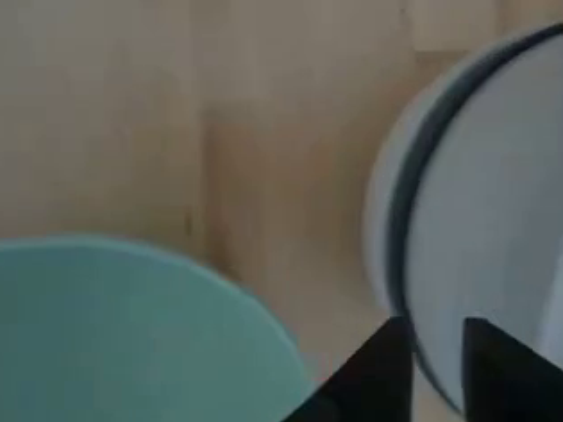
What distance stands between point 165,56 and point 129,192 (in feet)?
0.177

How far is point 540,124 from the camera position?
151 mm

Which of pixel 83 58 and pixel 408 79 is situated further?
pixel 408 79

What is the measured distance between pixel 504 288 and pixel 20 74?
0.183 m

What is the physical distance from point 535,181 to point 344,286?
0.441 feet

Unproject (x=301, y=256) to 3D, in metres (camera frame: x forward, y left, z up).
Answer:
(0.262, -0.010, -0.021)

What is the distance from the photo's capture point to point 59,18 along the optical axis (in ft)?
0.749

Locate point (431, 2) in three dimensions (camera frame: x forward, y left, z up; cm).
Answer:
(25.9, -6.8, 9.4)

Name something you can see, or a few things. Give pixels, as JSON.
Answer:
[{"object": "mint green bowl", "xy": [52, 353]}]

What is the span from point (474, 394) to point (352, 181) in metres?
0.181

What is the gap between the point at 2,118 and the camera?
229mm

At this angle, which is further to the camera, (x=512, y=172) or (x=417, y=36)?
(x=417, y=36)

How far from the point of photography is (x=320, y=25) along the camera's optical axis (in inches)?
9.80

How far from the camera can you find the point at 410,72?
26.1 cm

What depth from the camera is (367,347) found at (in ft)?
0.289

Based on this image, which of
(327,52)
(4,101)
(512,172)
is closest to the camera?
(512,172)

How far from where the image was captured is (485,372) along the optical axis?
0.262 ft

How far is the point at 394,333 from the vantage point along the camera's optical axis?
0.094m
